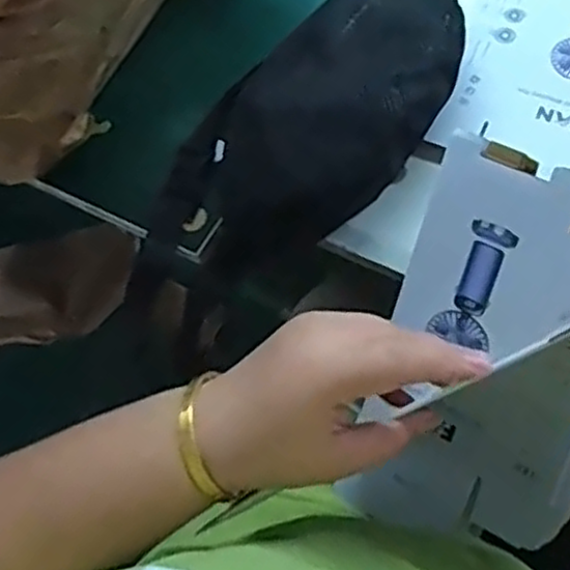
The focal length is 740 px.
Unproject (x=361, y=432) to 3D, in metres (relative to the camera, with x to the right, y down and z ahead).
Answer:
(0.040, 0.070, 0.379)

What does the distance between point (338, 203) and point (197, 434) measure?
0.720 ft

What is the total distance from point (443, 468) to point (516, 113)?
0.268m

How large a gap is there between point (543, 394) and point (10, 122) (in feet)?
1.350

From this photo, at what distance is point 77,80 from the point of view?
573mm

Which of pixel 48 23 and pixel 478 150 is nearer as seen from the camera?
pixel 478 150

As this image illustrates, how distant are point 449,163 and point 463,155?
1.2cm

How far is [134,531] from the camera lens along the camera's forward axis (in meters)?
0.397

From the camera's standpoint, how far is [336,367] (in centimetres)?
36.2

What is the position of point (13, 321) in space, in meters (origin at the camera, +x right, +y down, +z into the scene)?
(-0.439, 0.048, 1.355)

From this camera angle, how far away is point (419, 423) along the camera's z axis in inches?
15.08

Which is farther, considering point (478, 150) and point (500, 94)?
point (500, 94)

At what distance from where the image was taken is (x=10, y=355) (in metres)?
1.350

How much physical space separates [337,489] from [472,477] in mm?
104

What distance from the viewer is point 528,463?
0.504m

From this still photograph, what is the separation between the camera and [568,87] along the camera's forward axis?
54.7 cm

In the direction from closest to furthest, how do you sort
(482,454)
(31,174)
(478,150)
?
(478,150)
(482,454)
(31,174)

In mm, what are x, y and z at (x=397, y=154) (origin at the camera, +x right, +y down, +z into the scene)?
(80, -92, 509)

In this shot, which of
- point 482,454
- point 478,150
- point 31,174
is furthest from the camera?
point 31,174

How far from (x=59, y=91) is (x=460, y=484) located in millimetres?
404

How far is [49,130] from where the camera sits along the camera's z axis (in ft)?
1.884

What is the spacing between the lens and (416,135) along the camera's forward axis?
503mm
